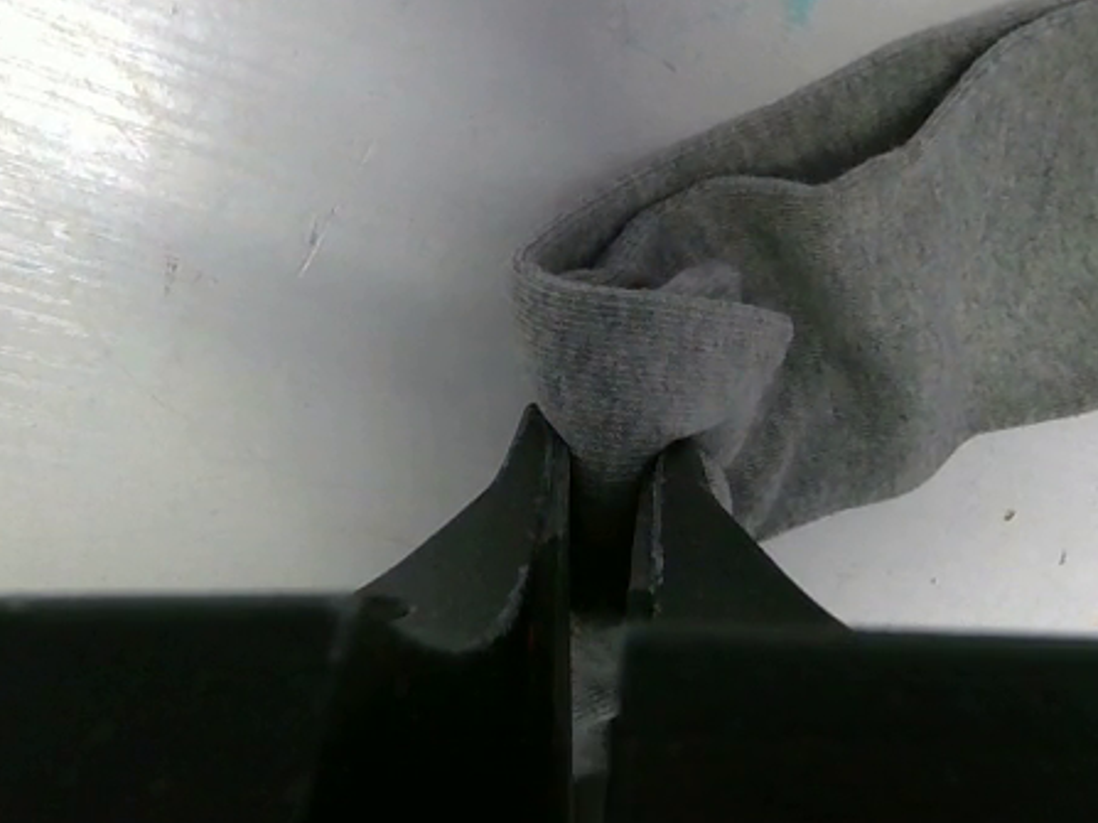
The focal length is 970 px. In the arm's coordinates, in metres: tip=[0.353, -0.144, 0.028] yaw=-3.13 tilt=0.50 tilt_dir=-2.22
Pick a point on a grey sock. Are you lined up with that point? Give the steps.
Grey sock: at (1040, 212)
Where the gripper would land: (591, 368)
Offset right in the picture ≈ 0.080 m
Offset up in the picture ≈ 0.023 m
Picture right, in the arm's axes = (cos(yaw), sin(yaw)) = (cos(-3.13), sin(-3.13)) = (-1.000, -0.012)
Picture up, in the arm's axes = (-sin(yaw), cos(yaw)) = (0.012, -1.000)
Move = offset right × picture right + offset up × picture up = 0.080 × (-1.000, -0.012) + 0.023 × (0.012, -1.000) = (-0.080, -0.024) m
Goal = tip + move = (0.353, -0.144) + (-0.080, -0.024) = (0.273, -0.168) m
Length of the move = √((-0.080)² + (-0.024)²) = 0.084 m
Lined up (within 0.02 m)? 0.084 ≥ 0.02, so no
